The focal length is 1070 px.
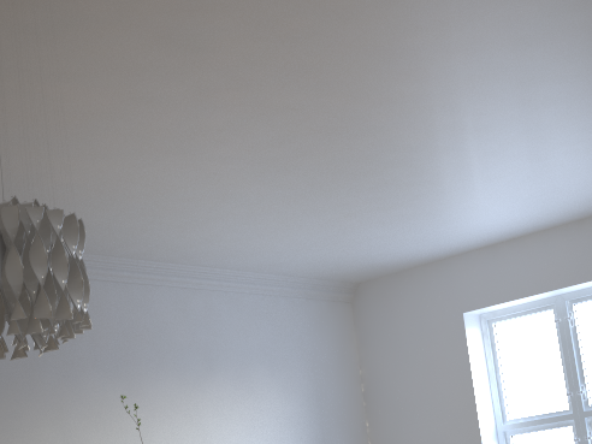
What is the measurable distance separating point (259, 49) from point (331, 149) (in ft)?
3.70

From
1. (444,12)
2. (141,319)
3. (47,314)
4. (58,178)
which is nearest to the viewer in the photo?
(47,314)

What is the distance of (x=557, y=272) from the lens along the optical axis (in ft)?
21.4

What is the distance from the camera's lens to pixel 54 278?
8.13 feet

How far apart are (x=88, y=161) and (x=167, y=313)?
204cm

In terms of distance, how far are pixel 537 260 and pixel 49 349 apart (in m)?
4.63

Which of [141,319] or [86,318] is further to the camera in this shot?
[141,319]

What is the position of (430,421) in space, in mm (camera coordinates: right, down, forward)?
(896, 1336, 7033)

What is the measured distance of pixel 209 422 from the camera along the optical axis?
636cm

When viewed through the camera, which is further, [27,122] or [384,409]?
[384,409]

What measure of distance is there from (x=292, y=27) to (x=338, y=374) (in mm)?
4236

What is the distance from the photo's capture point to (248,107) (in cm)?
407

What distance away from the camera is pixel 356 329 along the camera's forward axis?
24.8ft

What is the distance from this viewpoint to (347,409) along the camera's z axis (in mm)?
7288

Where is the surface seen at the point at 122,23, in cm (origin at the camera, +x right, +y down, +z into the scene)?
(-52, -59, 331)

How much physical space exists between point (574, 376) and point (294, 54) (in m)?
3.73

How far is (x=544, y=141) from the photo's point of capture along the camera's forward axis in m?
4.85

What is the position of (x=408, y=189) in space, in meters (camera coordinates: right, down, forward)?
(0.57, -0.16, 5.37)

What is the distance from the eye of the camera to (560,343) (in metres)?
6.69

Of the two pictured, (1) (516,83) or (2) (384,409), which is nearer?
(1) (516,83)

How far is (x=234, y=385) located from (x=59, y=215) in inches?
168

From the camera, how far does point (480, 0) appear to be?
338 centimetres

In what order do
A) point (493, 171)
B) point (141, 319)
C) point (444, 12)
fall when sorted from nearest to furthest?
point (444, 12) < point (493, 171) < point (141, 319)
